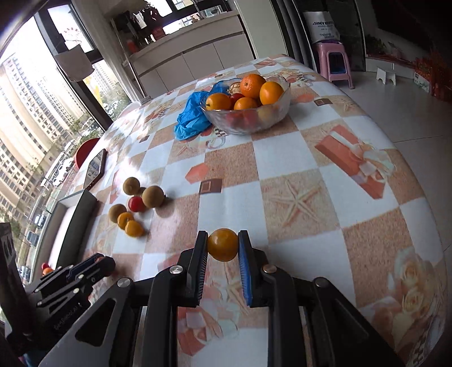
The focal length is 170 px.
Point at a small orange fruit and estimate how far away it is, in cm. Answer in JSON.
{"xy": [222, 244], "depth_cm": 10.8}
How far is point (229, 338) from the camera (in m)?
0.095
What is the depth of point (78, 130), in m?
1.659
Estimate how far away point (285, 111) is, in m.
0.189
